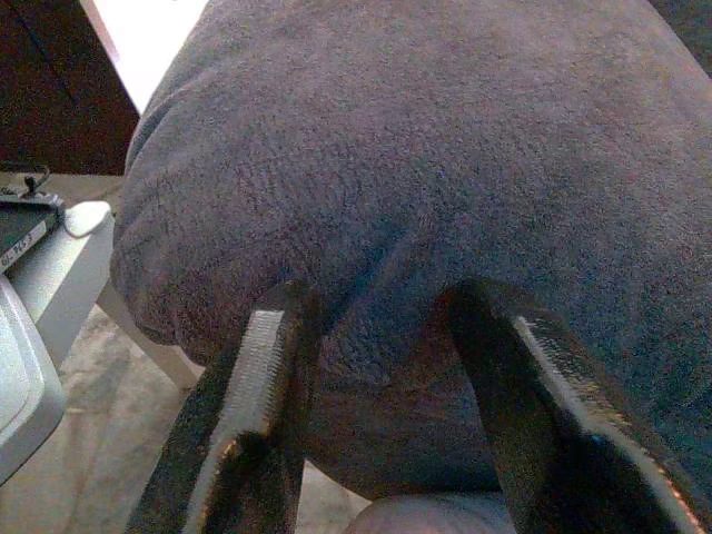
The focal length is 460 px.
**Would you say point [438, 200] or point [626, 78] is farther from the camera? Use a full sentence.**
Looking at point [438, 200] and point [626, 78], the one further back is point [626, 78].

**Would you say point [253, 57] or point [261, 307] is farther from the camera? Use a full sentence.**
Looking at point [253, 57] and point [261, 307], the one further back is point [253, 57].

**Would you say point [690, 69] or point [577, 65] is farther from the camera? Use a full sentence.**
Looking at point [690, 69] and point [577, 65], the one further back is point [690, 69].

